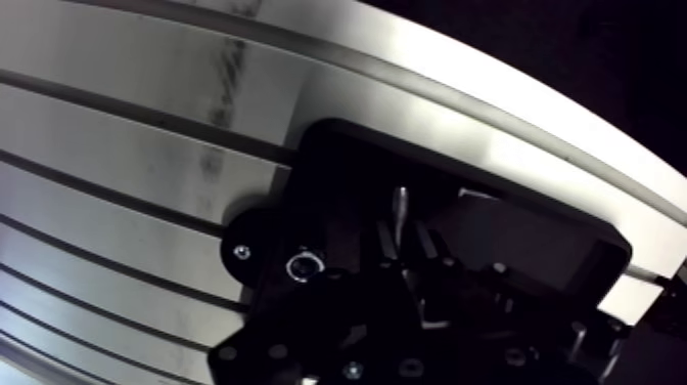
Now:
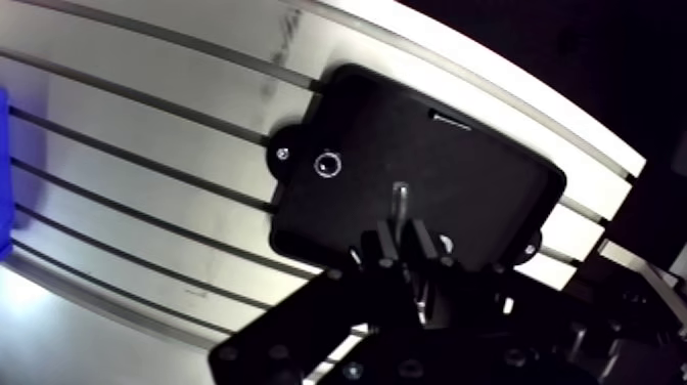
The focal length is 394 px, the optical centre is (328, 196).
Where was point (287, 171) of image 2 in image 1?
[253, 270]
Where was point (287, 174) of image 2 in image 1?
[253, 274]
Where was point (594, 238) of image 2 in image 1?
[650, 301]
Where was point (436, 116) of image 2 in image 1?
[462, 190]
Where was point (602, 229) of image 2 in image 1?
[661, 289]
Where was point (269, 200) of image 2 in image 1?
[236, 299]
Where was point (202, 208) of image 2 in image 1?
[158, 305]
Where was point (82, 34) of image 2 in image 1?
out of view
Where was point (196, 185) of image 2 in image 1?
[146, 280]
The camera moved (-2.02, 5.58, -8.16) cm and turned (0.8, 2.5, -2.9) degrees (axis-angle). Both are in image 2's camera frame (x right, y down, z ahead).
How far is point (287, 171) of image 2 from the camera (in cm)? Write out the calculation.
In image 1: (253, 270)
Lens distortion: small
Corrected for the turn = (253, 270) rotated by (-0.8, -2.5, 2.9) degrees = (231, 272)
Shift in y = 272 - 171 = 101 px
Pixels from centre = 272 - 196 = 76 px
Depth = (focal length × move down - pixels from centre × move ahead) / shift = (394 × 5.58 - 76 × (-8.16)) / 101 = (2198.52 - (-620.16)) / 101 = 2818.68 / 101 = 27.9 cm
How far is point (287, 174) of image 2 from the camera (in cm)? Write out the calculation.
In image 1: (253, 274)
Lens distortion: small
Corrected for the turn = (253, 274) rotated by (-0.8, -2.5, 2.9) degrees = (231, 276)
Shift in y = 276 - 174 = 102 px
Pixels from centre = 276 - 196 = 80 px
Depth = (focal length × move down - pixels from centre × move ahead) / shift = (394 × 5.58 - 80 × (-8.16)) / 102 = (2198.52 - (-652.8)) / 102 = 2851.32 / 102 = 28.0 cm
